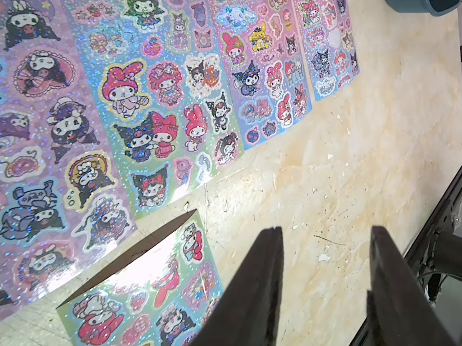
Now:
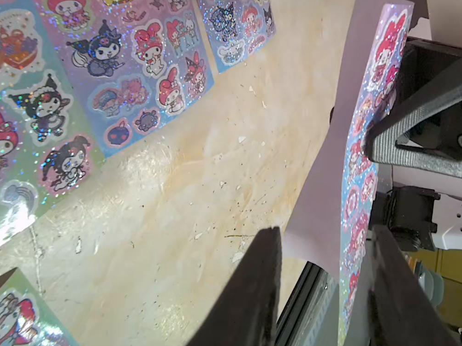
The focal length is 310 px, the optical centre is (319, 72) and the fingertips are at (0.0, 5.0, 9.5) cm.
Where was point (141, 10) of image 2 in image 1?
[271, 54]
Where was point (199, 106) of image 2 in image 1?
[301, 124]
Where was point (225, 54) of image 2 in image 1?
[321, 87]
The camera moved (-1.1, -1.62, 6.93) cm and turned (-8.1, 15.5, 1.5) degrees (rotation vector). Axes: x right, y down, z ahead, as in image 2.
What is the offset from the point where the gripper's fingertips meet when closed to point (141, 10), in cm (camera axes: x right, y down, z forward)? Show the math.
In image 1: (271, 54)
Lens distortion: small
With the camera's turn undone = (271, 54) rotated by (8.1, -15.5, -1.5) degrees = (176, 8)
Disparity in x = 176 − 141 = 35 px
Pixels from centre = 176 − 319 = -143 px
Depth = (focal length × move right − pixels from centre × move ahead) ÷ disparity = (310 × (-1.1) − (-143) × 6.93) ÷ 35 = (-341 − (-990.99)) ÷ 35 = 649.99 ÷ 35 = 18.6 cm
Right of the camera ≈ -10.7 cm
Down from the camera ≈ -3.5 cm
Offset = (right, down, depth) − fingertips = (-10.7, -3.5, 18.6) − (0.0, 5.0, 9.5) = (-10.7, -8.5, 9.1) cm
Between the fingers? no
